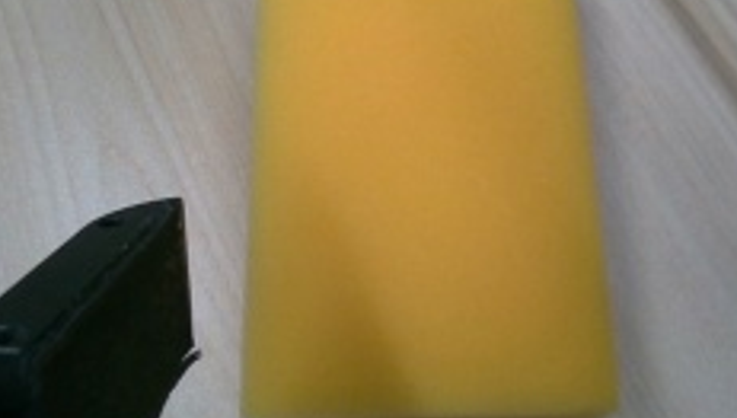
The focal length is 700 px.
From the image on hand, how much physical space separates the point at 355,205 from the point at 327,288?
0.057ft

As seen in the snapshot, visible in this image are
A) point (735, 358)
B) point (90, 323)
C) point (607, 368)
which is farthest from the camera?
point (735, 358)

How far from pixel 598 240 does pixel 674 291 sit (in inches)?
1.34

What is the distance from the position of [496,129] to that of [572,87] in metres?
0.019

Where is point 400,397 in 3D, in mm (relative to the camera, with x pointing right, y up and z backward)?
(6, -35, -130)

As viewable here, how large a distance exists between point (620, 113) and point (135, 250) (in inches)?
5.04

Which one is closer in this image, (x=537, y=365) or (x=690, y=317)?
(x=537, y=365)

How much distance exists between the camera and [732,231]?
0.517 feet

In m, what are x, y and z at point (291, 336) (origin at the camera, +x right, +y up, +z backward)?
(-0.014, -0.024, -0.135)

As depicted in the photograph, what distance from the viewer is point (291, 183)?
14.3 cm

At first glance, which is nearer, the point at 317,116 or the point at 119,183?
the point at 317,116

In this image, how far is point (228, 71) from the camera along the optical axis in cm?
18.2

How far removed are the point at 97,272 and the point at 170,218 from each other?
0.61 inches

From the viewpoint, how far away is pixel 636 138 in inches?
6.52

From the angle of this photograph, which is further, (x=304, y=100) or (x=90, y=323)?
(x=304, y=100)

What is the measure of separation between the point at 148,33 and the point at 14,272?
0.229ft

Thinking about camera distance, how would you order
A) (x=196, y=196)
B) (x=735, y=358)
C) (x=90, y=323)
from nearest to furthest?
(x=90, y=323) → (x=735, y=358) → (x=196, y=196)

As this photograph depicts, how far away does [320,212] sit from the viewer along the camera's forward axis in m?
0.141

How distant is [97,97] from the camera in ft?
0.603

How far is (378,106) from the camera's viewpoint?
0.145 m

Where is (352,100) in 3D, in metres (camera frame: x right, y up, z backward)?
(-0.003, 0.023, -0.146)

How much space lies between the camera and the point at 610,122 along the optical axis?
0.549 ft

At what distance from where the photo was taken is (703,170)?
0.162m
